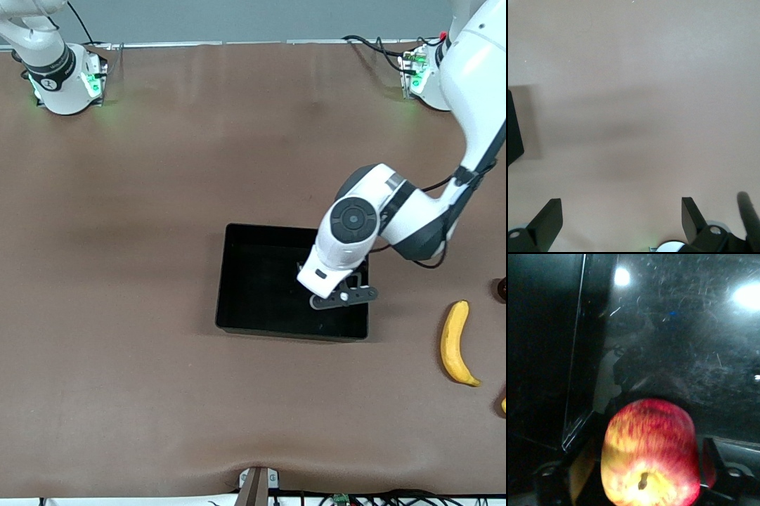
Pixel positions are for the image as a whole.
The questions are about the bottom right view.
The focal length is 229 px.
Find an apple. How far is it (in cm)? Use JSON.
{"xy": [649, 452], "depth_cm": 12.8}
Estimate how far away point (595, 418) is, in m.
0.20
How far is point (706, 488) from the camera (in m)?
0.14
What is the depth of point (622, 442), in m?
0.14
